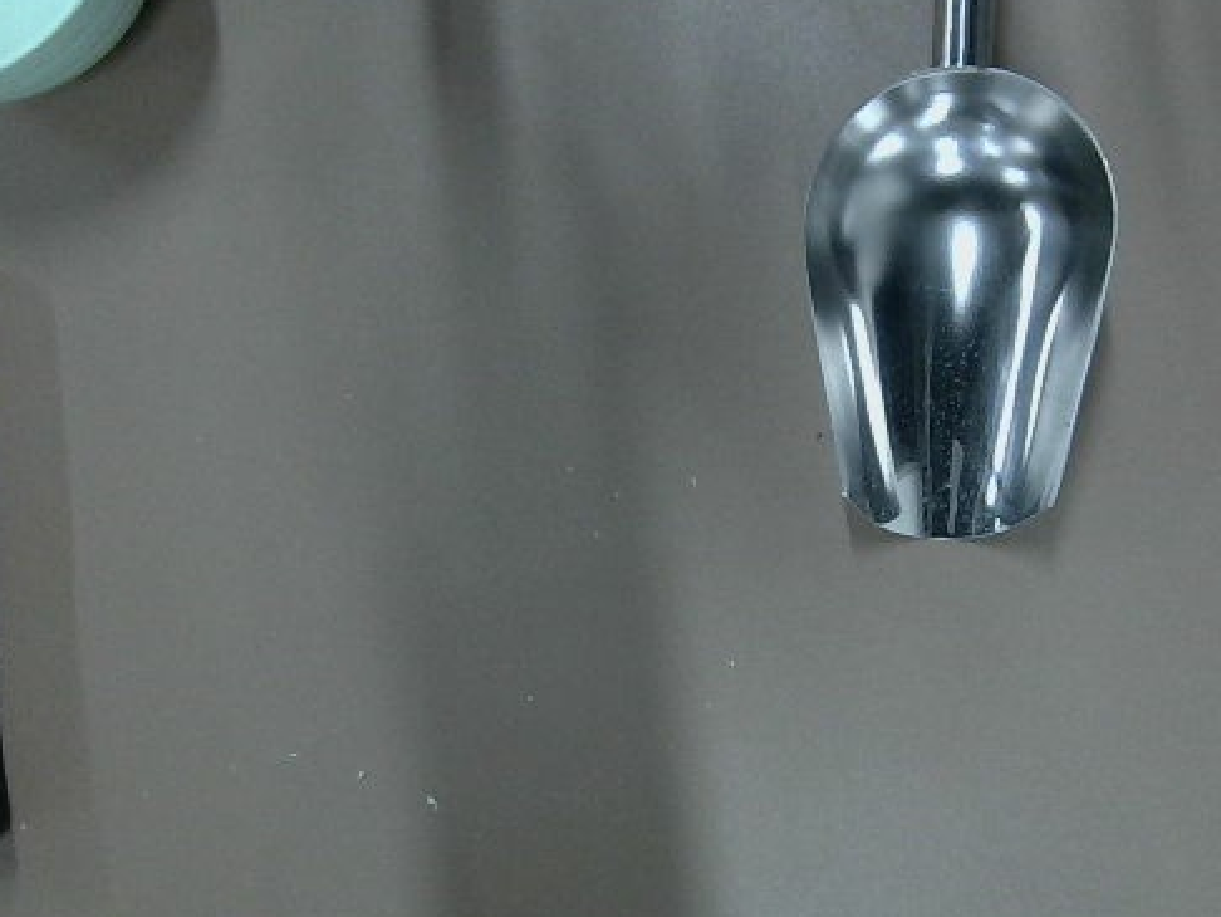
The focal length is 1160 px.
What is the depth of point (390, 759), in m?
0.40
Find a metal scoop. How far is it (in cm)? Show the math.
Location: (960, 312)
Edge pixels: (807, 211), (1116, 211)
Size in the image = 1116 − 807 = 309 px
Physical size ≈ 9.5 cm
Depth = focal length × physical size / size in the image = 1160 × 9.5 / 309 = 35.7 cm
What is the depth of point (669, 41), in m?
0.41
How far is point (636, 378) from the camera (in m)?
0.40
